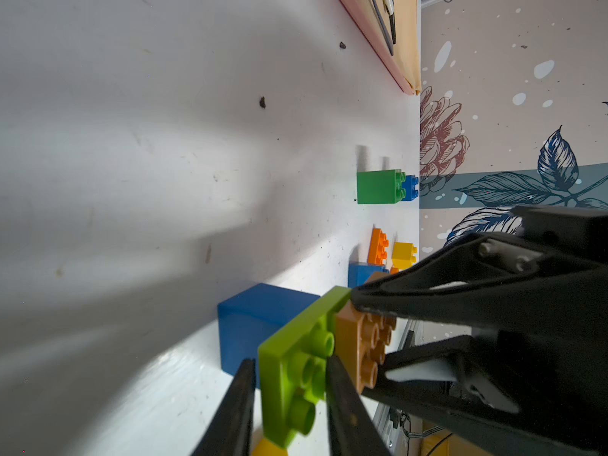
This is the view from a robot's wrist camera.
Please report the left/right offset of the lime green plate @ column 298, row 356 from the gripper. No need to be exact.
About 4 millimeters right.
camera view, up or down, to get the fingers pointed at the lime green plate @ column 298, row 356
Up, toward the lime green plate @ column 298, row 356.
